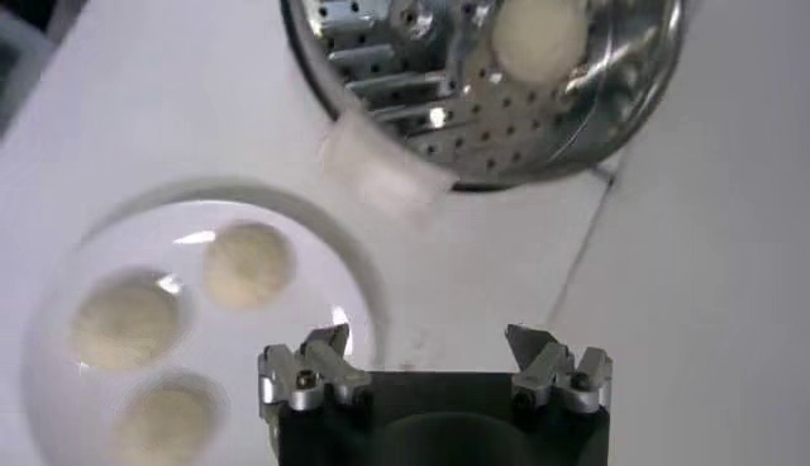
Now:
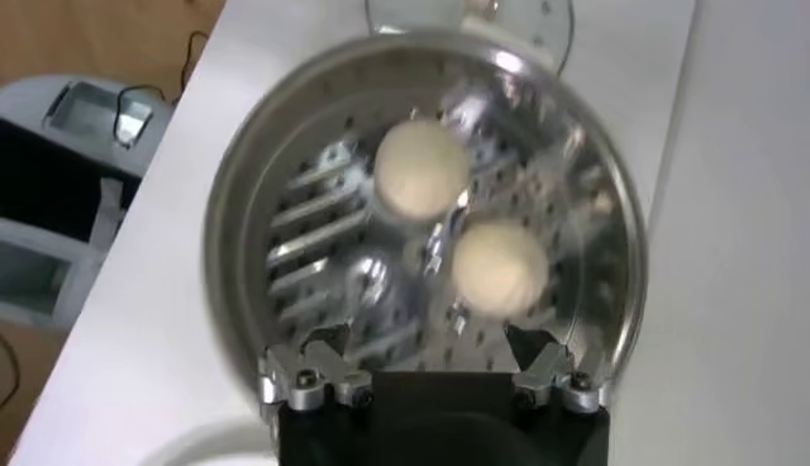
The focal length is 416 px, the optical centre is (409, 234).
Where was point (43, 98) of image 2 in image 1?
out of view
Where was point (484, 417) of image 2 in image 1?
on the gripper
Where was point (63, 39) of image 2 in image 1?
out of view
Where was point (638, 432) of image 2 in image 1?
[607, 266]
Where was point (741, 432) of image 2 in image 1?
[687, 283]
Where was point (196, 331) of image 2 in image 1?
[202, 84]
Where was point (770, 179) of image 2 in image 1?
[764, 69]
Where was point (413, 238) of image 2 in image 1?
out of view
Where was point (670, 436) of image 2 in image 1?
[631, 275]
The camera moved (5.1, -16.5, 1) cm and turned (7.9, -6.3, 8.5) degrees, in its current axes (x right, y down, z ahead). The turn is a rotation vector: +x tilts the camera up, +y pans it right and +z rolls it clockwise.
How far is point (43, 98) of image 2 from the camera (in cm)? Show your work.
Same point in image 1: out of view, so can't triangulate
Depth ≈ 93.0 cm
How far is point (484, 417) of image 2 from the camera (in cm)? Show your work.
Same point in image 1: it moves with the camera, so can't triangulate
Depth ≈ 13.8 cm
